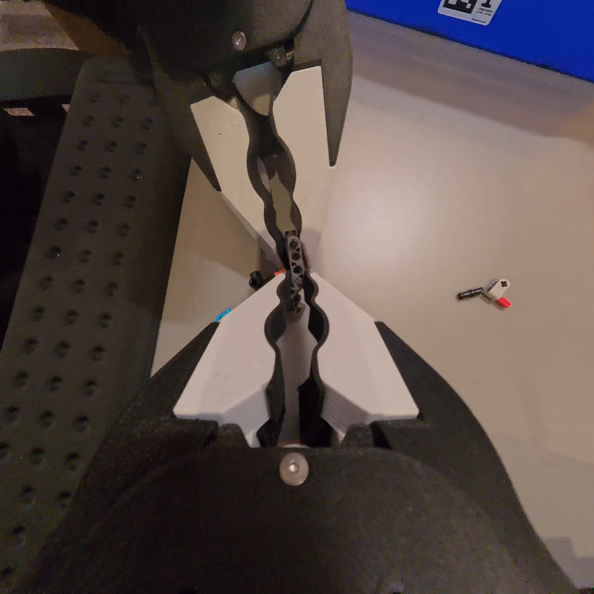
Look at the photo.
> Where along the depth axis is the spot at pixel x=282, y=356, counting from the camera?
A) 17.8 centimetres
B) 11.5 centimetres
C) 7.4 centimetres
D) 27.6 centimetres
A
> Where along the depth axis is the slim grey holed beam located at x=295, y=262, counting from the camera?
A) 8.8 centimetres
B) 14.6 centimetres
B
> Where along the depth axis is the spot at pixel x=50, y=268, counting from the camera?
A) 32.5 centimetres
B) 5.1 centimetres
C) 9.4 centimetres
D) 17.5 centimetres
D
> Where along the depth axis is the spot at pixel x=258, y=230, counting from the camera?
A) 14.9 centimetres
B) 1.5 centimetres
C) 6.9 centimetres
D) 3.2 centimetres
A
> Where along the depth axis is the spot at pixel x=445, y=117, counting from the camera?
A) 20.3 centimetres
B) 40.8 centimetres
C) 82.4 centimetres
A
